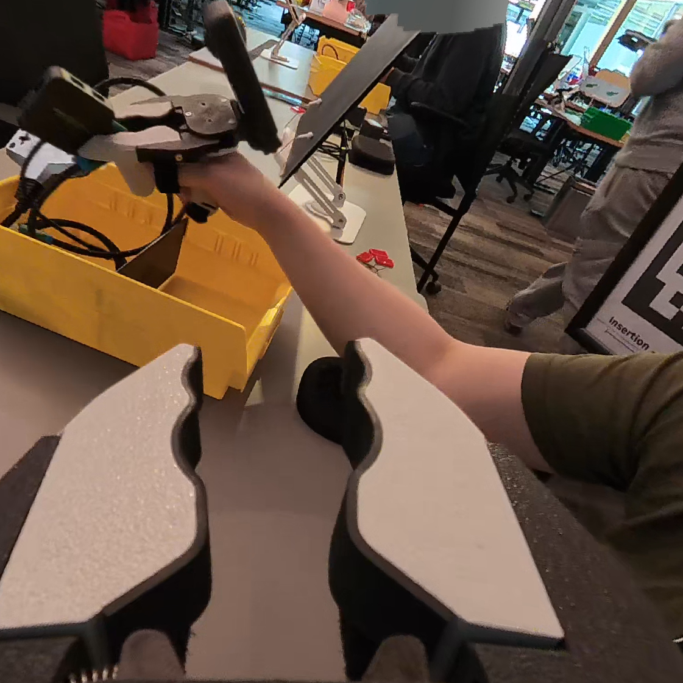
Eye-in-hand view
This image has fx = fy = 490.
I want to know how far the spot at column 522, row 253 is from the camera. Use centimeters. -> 364.6 centimeters.
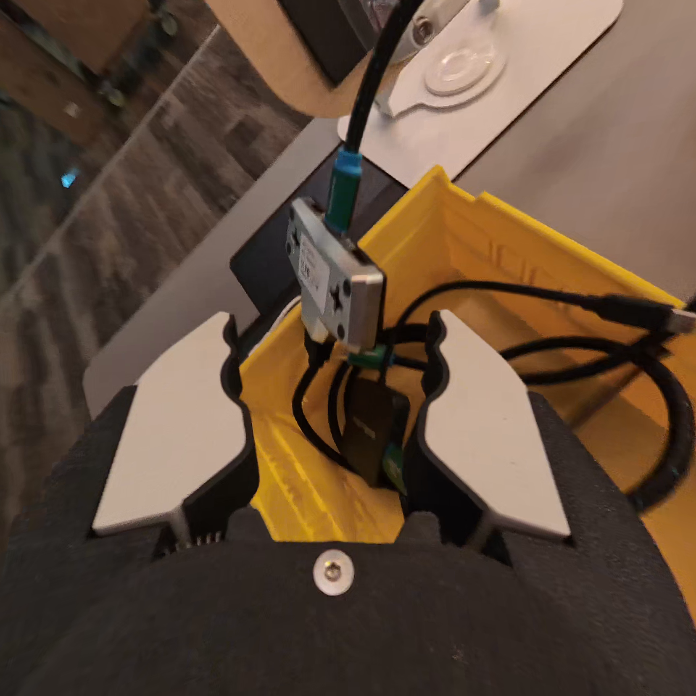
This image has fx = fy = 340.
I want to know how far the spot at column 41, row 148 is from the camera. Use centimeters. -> 273.4 centimeters.
